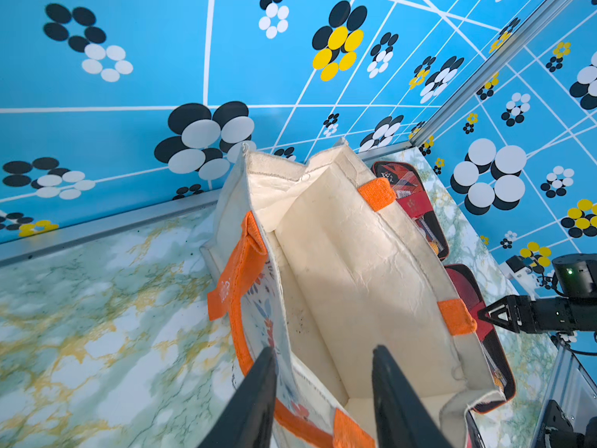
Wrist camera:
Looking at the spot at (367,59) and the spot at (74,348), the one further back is the spot at (367,59).
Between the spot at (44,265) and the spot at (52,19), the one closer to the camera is the spot at (52,19).
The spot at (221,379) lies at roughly 38.2 centimeters from the camera.
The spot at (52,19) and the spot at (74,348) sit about 32.6 centimeters from each other.
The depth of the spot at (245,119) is 39.7 centimeters.
